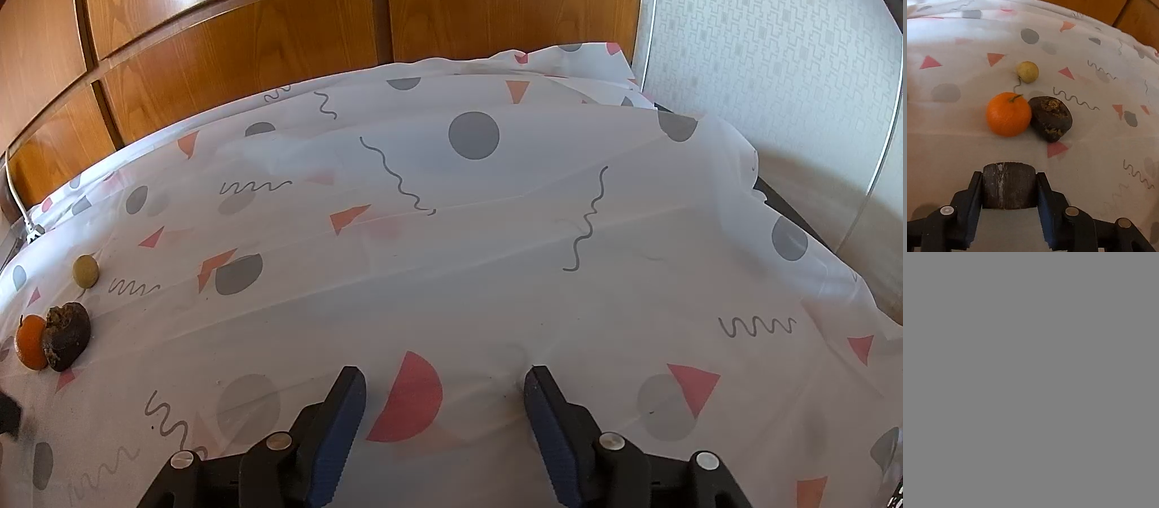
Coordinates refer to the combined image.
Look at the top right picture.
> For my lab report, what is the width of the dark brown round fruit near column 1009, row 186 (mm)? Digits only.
31
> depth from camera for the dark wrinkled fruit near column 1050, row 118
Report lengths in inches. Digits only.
6.3
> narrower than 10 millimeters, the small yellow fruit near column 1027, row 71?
no
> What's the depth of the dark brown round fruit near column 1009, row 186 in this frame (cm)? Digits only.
9.4
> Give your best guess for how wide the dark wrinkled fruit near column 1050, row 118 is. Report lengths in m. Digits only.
0.047
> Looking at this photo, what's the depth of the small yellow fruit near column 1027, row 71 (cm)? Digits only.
19.6
